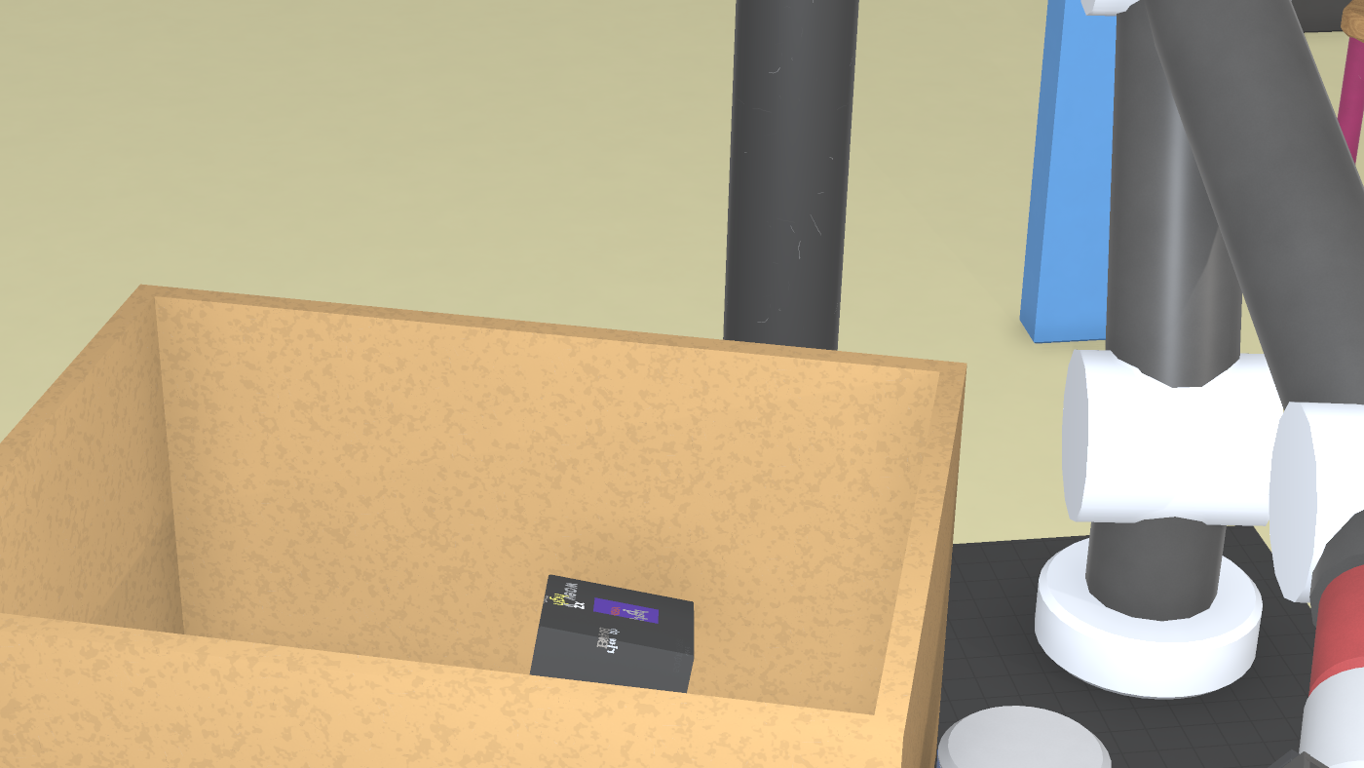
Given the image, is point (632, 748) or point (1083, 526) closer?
point (632, 748)

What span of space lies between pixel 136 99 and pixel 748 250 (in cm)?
272.1

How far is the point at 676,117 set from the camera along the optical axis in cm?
372.9

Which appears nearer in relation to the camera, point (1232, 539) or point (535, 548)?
point (535, 548)

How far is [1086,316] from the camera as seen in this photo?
3.06 meters

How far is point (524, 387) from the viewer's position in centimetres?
118.2

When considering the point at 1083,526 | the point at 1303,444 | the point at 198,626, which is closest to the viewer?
the point at 1303,444

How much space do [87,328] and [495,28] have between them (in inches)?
47.42

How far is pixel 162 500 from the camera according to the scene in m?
1.23

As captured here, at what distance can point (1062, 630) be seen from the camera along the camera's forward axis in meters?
1.30

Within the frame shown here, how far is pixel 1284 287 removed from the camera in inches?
44.82

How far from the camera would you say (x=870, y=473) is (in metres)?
1.17

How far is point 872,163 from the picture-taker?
3.58 m

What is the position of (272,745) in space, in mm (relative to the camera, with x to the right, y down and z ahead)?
(-154, 136, 937)

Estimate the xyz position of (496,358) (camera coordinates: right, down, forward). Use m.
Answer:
(-0.088, -0.012, 1.177)

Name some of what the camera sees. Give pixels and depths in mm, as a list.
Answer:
- box (614,636): 1127 mm

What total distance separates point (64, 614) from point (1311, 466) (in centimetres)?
55.6

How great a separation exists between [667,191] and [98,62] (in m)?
1.01
